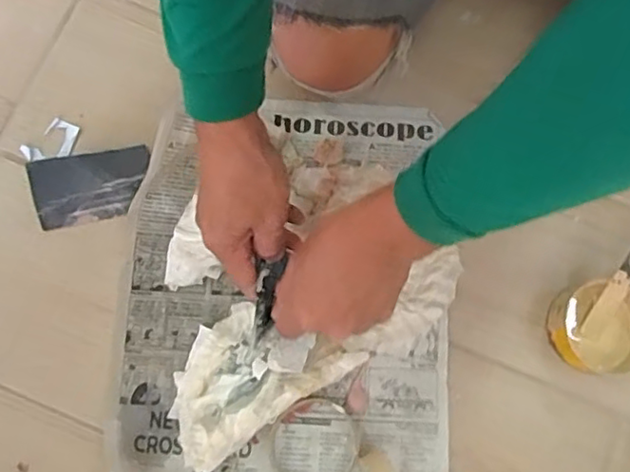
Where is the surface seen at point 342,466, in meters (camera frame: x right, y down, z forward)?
(0.025, 0.209, 0.573)

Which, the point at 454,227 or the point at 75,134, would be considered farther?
the point at 75,134

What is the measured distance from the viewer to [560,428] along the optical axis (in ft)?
1.95

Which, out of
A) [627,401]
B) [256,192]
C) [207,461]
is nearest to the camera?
[256,192]

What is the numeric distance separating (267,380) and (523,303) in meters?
0.27

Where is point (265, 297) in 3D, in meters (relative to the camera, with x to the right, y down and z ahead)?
(-0.041, 0.050, 0.512)

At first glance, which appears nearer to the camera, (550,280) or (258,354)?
(258,354)

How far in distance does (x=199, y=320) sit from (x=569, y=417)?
363 mm

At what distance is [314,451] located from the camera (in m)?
0.58

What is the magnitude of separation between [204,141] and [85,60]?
282 millimetres

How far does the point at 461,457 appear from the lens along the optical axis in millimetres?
578

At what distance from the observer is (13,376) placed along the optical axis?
22.83 inches

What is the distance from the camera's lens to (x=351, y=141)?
2.053ft

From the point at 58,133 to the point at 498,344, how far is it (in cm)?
48.3

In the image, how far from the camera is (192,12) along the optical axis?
38.2 centimetres

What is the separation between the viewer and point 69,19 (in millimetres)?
638

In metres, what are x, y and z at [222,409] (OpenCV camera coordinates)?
(-0.081, 0.152, 0.550)

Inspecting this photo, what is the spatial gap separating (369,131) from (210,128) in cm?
24.4

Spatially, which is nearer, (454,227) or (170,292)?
(454,227)

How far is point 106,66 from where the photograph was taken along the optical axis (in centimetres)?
63.0

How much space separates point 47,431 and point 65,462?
0.108 feet

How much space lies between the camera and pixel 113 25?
2.084 feet

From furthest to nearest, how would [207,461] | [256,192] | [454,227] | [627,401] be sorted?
[627,401], [207,461], [256,192], [454,227]
